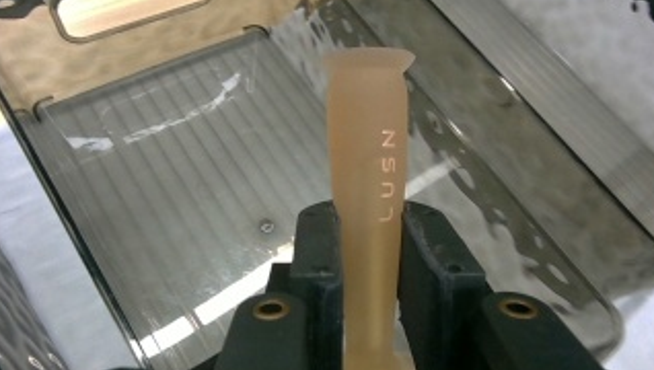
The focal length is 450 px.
The camera sees the pale tan plastic utensil handle @ (x=369, y=146) at a depth of 8.9 cm.
The camera sees pixel (x=229, y=101) at a depth of 27.1 cm.
The camera sees pixel (x=642, y=253) at a depth of 19.6 cm.
The camera sees pixel (x=52, y=23) at a depth of 22.4 cm.
The camera sees pixel (x=179, y=311) at a depth of 20.9 cm.
